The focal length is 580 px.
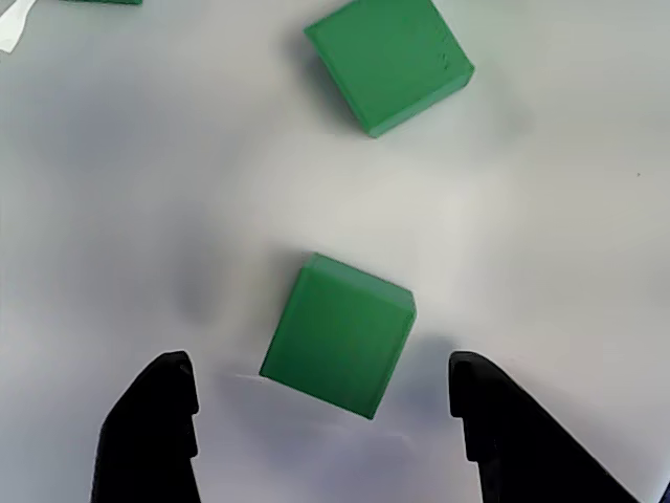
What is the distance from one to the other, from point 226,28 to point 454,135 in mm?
55

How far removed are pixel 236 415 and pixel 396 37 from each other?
3.25 inches

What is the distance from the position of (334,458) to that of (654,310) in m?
0.078

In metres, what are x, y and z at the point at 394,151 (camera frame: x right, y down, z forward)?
(0.003, -0.019, 0.115)

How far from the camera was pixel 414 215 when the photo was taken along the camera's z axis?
0.115 meters

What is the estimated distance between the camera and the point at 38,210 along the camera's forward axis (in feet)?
0.375

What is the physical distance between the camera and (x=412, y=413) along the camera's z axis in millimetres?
115

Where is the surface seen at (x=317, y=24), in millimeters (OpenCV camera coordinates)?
(-11, -40, 96)

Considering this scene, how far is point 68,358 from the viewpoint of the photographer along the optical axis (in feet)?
0.378

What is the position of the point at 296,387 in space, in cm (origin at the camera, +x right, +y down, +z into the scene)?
(-1.3, 2.3, 9.4)

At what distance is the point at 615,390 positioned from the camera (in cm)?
11.5

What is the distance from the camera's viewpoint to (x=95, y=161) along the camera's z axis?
114 millimetres

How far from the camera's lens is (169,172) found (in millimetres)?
114

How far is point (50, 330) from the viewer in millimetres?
115

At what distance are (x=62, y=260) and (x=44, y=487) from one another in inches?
2.53

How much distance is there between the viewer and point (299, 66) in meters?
0.114

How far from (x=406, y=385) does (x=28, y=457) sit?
10.3 cm
